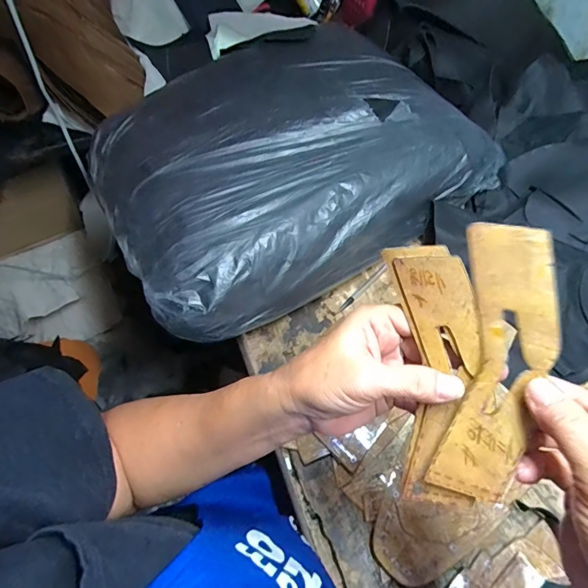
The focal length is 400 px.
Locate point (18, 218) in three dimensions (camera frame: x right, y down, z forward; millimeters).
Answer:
(-822, -225, 1192)

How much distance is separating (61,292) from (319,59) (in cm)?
88.0

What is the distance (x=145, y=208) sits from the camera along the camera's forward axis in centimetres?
49.2

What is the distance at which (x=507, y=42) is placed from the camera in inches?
23.78

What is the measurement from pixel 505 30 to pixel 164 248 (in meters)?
0.608

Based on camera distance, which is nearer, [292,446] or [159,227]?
[292,446]

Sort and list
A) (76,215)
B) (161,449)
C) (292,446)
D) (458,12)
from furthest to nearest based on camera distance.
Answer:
(76,215) > (458,12) > (292,446) > (161,449)

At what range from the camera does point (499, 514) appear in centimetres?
38.7

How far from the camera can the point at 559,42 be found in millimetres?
625

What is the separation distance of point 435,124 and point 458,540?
479 millimetres

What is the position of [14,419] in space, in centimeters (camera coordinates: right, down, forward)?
(-17.0, 7.6, 24.2)

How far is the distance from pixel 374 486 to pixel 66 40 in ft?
2.543

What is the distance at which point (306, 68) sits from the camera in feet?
1.886

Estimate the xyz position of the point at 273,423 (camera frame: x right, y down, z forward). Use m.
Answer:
(-0.013, 0.084, 0.259)

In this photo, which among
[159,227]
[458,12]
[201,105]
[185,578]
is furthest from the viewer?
[458,12]

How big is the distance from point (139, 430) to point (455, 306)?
0.242 metres

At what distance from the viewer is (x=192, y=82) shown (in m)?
0.571

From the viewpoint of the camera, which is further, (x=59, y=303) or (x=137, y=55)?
(x=59, y=303)

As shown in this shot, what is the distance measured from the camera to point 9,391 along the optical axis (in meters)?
0.260

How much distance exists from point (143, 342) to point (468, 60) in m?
1.077

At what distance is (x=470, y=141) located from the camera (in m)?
0.521

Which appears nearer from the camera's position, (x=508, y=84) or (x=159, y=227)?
(x=159, y=227)

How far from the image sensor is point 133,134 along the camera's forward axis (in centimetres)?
54.7
